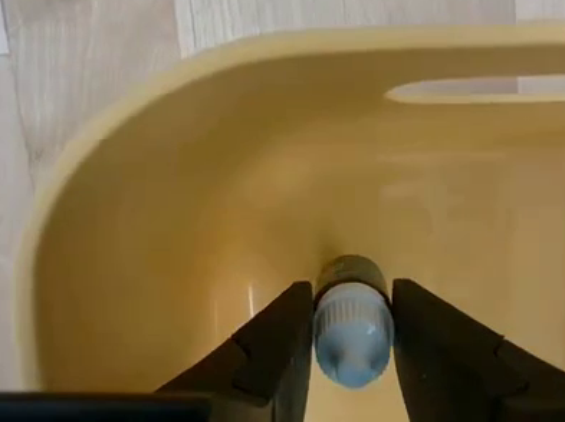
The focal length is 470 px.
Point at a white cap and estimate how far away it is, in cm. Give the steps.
Position in the image: (352, 323)
Edges: (353, 282), (353, 388)
Apparent size = 388 - 282 = 106 px
Physical size ≈ 2.1 cm
Distance = focal length · physical size / apparent size = 470 · 2.1 / 106 = 9.3 cm
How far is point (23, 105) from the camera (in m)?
0.130
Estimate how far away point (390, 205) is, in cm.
13.1
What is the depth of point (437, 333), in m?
0.077
